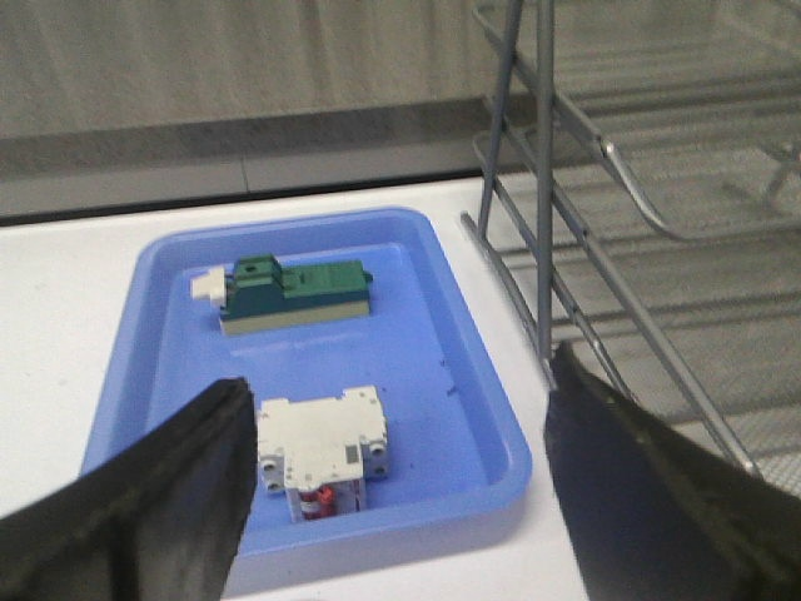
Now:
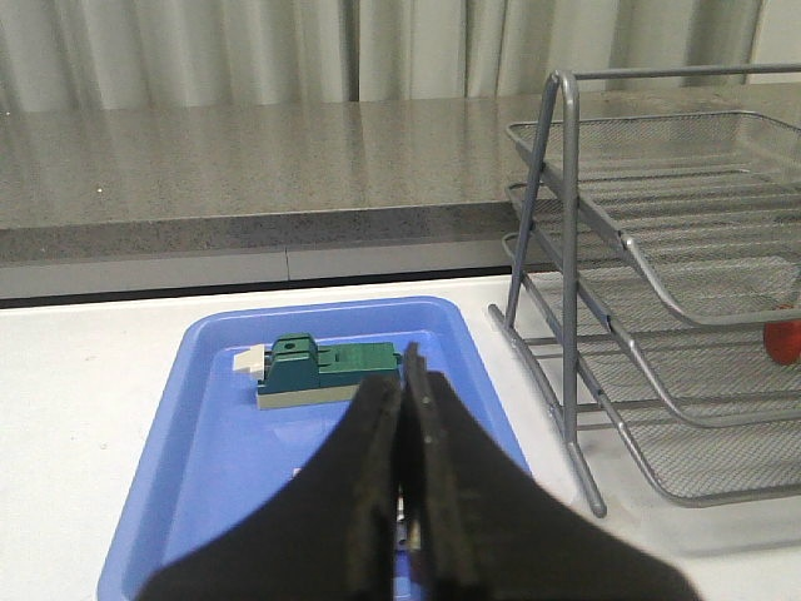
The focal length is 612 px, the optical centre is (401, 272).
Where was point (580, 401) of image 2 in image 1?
[554, 316]
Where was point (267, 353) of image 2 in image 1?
[227, 277]
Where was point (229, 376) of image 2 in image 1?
[189, 302]
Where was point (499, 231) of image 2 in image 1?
[470, 129]
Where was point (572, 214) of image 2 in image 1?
[549, 121]
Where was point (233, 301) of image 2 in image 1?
[189, 216]
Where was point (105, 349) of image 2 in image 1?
[55, 275]
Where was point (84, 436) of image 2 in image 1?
[40, 371]
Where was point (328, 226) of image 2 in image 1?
[285, 130]
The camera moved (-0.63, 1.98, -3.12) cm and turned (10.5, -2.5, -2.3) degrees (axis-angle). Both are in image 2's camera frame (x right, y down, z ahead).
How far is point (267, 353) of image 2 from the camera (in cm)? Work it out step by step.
Same point in image 1: (227, 277)
Lens distortion: small
With the camera's turn undone = (227, 277) rotated by (-10.5, 2.5, 2.3) degrees = (251, 383)
Parallax in y = 383 - 353 = 30 px
Pixels from centre = 383 - 272 = 111 px
Depth = (focal length * move down - pixels from centre * move ahead) / parallax = (612 * 1.98 - 111 * (-3.12)) / 30 = (1211.76 - (-346.32)) / 30 = 1558.08 / 30 = 51.9 cm
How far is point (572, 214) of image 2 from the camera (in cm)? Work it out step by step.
Same point in image 1: (549, 121)
Lens distortion: small
With the camera's turn undone = (549, 121) rotated by (-10.5, 2.5, 2.3) degrees = (577, 241)
Parallax in y = 241 - 214 = 27 px
Pixels from centre = 241 - 272 = -31 px
Depth = (focal length * move down - pixels from centre * move ahead) / parallax = (612 * 1.98 - (-31) * (-3.12)) / 27 = (1211.76 - 96.72) / 27 = 1115.04 / 27 = 41.3 cm
